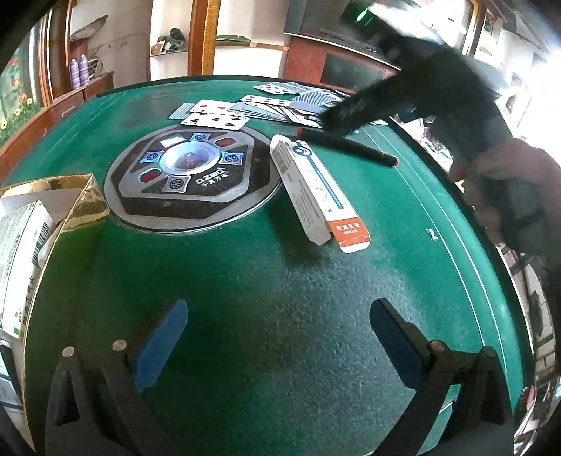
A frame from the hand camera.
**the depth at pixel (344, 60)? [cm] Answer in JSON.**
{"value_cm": 114.1}

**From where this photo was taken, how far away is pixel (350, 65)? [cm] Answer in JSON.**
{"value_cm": 118.1}

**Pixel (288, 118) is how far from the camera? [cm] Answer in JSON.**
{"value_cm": 29.4}

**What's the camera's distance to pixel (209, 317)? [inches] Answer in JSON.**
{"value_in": 4.5}

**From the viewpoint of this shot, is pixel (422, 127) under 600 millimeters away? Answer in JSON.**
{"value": false}

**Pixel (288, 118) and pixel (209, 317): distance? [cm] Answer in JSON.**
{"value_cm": 29.4}

